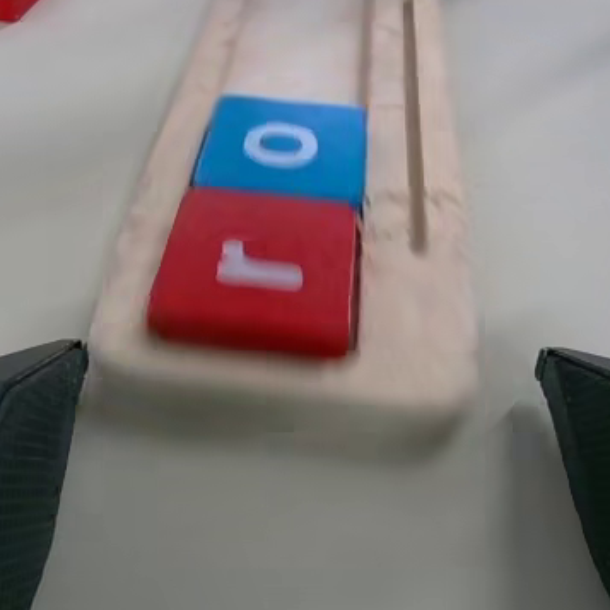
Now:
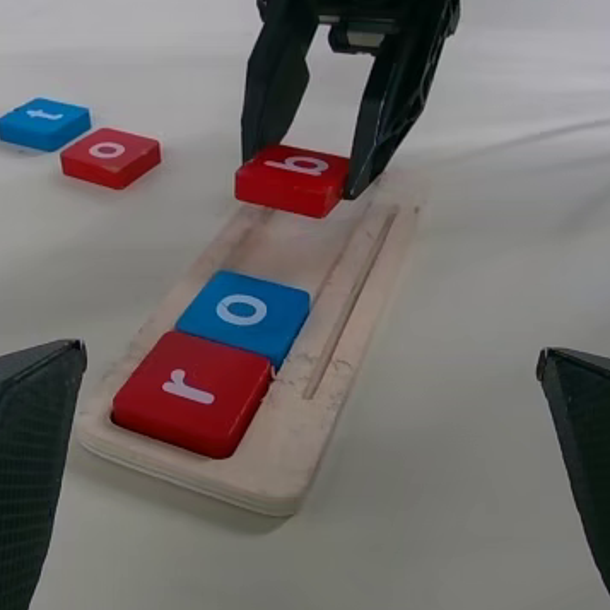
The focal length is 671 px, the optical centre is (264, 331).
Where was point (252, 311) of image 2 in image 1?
[296, 144]
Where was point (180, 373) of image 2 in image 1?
[235, 245]
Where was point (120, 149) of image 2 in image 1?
out of view
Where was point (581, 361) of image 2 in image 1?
on the gripper
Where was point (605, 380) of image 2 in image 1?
on the gripper
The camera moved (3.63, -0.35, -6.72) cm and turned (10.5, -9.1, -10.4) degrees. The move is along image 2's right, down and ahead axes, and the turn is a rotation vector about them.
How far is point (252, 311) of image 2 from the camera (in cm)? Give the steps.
Match in image 1: (296, 144)
Lens distortion: small
Corrected for the turn = (296, 144) rotated by (-10.5, 9.1, 10.4) degrees = (424, 287)
Parallax in x = 424 - 252 = 172 px
Pixels from centre = 424 - 264 = 160 px
Depth = (focal length * move right - pixels from centre * move ahead) / parallax = (671 * 3.63 - 160 * (-6.72)) / 172 = (2435.73 - (-1075.2)) / 172 = 3510.93 / 172 = 20.4 cm
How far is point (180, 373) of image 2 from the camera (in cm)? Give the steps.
Match in image 1: (235, 245)
Lens distortion: small
Corrected for the turn = (235, 245) rotated by (-10.5, 9.1, 10.4) degrees = (346, 374)
Parallax in x = 346 - 180 = 166 px
Pixels from centre = 346 - 264 = 82 px
Depth = (focal length * move right - pixels from centre * move ahead) / parallax = (671 * 3.63 - 82 * (-6.72)) / 166 = (2435.73 - (-551.04)) / 166 = 2986.77 / 166 = 18.0 cm
